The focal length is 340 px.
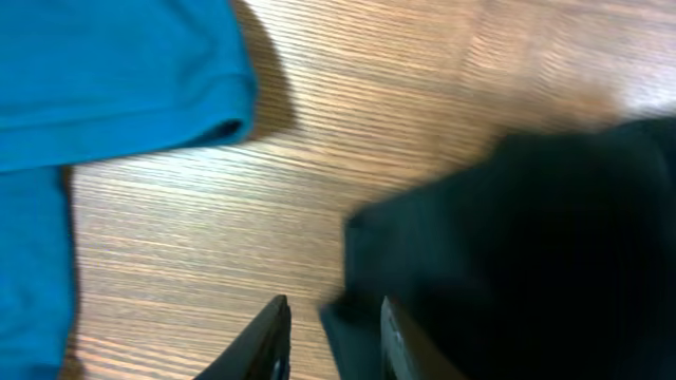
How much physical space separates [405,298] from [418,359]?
13.3cm

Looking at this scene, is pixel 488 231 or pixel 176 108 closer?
pixel 176 108

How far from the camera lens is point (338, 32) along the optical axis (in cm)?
16.2

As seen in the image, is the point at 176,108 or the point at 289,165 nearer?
the point at 176,108

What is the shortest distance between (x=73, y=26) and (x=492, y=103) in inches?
7.74

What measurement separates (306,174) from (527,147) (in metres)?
0.113

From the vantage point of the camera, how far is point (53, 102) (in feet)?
0.517

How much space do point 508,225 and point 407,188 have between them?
0.193 ft

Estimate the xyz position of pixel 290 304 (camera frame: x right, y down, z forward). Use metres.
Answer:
(-0.026, 0.063, 0.190)

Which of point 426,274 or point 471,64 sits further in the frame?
point 426,274

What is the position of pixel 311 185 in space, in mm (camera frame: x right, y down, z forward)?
(-14, -3, 177)

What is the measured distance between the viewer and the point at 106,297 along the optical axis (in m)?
0.189

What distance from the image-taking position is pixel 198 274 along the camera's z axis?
186 millimetres

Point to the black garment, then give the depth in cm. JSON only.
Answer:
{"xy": [528, 232], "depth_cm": 18.3}

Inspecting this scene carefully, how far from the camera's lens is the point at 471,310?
0.190m

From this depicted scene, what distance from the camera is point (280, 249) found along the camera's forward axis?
184 millimetres

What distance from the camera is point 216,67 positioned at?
0.452 ft

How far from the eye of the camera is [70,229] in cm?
18.1
